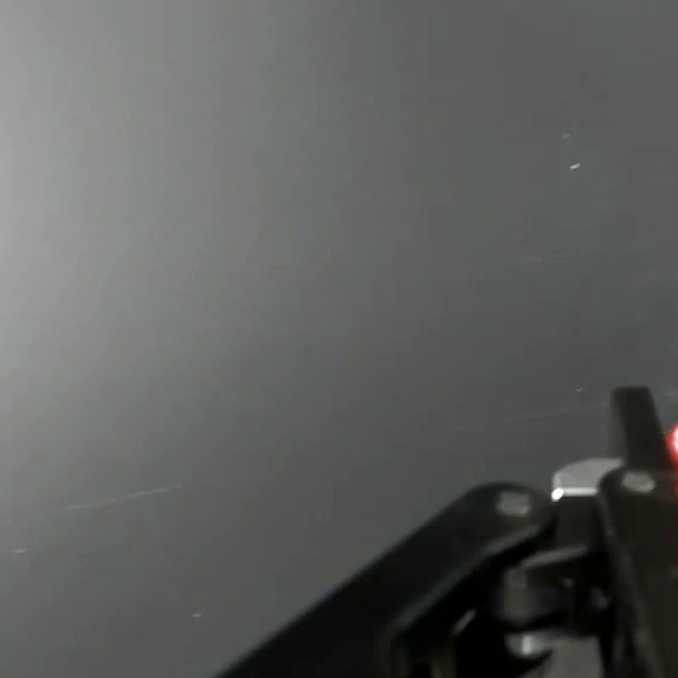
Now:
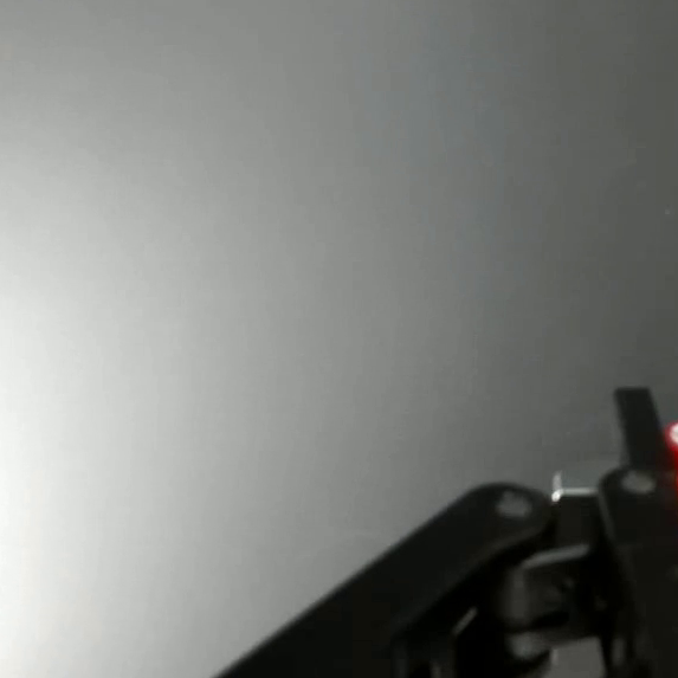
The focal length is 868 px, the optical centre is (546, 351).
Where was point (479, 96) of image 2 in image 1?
[186, 14]
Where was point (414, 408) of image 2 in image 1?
[80, 175]
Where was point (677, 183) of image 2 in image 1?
[284, 106]
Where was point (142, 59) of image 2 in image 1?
out of view
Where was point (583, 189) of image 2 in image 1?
[230, 89]
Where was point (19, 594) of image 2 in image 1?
out of view
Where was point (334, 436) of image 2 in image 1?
[21, 173]
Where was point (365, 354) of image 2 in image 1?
[60, 131]
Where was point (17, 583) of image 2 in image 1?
out of view
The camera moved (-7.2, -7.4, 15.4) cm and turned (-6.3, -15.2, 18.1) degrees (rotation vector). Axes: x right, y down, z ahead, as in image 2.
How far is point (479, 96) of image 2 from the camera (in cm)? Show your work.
Same point in image 1: (186, 14)
Lens distortion: small
Without the rotation = (186, 14) rotated by (6.3, 15.2, -18.1) degrees = (327, 25)
Disparity in x = 327 - 479 = -152 px
Pixels from centre = 327 - 546 = -219 px
Depth = (focal length · move right - pixels from centre · move ahead) / disparity = (868 · (-7.2) - (-219) · 15.4) / (-152) = (-6249.6 - (-3372.6)) / (-152) = -2877 / (-152) = 18.9 cm
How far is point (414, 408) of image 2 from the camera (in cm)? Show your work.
Same point in image 1: (80, 175)
Lens distortion: small
Without the rotation = (80, 175) rotated by (6.3, 15.2, -18.1) degrees = (295, 206)
Disparity in y = 206 - 408 = -202 px
Pixels from centre = 206 - 351 = -145 px
Depth = (focal length · move down - pixels from centre · move ahead) / disparity = (868 · (-7.4) - (-145) · 15.4) / (-202) = (-6423.2 - (-2233)) / (-202) = -4190.2 / (-202) = 20.7 cm
